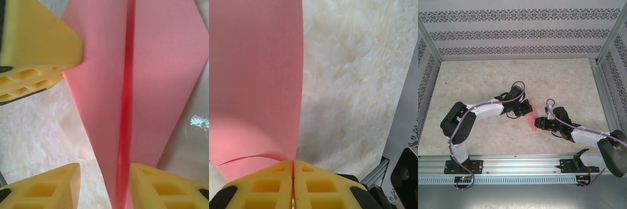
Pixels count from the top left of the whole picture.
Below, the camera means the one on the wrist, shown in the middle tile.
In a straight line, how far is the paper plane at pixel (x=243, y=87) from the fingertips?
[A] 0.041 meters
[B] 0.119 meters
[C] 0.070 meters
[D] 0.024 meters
C
